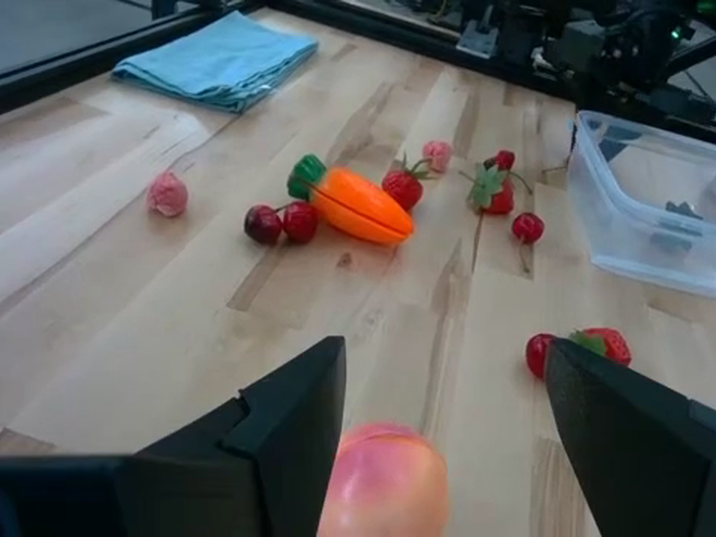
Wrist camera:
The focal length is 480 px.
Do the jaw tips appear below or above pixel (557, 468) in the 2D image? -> above
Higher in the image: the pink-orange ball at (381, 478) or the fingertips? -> the fingertips
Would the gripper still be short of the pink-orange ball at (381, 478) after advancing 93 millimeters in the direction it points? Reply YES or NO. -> NO
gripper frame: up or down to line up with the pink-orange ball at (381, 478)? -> down
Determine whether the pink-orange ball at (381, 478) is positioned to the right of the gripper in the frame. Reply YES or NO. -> NO
